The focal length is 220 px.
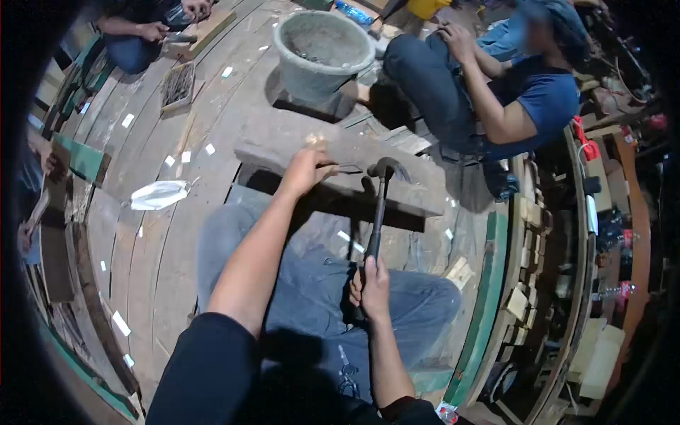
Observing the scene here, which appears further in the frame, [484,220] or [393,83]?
[484,220]

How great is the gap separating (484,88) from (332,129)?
454mm

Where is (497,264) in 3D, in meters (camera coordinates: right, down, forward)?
(0.670, 0.250, 0.779)

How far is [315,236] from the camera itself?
1.917ft

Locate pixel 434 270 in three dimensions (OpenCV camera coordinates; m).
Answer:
(0.315, 0.223, 0.720)

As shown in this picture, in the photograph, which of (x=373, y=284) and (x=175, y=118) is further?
(x=175, y=118)

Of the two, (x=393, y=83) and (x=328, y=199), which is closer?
(x=328, y=199)

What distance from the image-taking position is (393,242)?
2.202 feet

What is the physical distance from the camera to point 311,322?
38.4 centimetres

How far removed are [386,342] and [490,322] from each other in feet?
2.400

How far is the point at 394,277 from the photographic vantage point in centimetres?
48.7

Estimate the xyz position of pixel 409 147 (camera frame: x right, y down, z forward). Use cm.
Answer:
(19.6, -19.5, 65.7)

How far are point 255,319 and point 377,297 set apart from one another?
0.222 metres

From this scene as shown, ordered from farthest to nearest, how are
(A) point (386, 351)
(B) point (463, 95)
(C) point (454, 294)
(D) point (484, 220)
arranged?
1. (D) point (484, 220)
2. (B) point (463, 95)
3. (C) point (454, 294)
4. (A) point (386, 351)

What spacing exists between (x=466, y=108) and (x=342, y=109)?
0.417 m

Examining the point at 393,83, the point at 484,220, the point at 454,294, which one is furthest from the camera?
the point at 484,220

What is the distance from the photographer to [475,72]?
0.449 m

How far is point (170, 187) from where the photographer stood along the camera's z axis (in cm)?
44.4

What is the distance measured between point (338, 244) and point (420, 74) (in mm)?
523

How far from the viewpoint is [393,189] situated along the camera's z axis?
1.812 feet

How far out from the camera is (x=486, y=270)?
0.796 m

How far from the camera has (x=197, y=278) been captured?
0.297m

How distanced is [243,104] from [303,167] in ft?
1.272
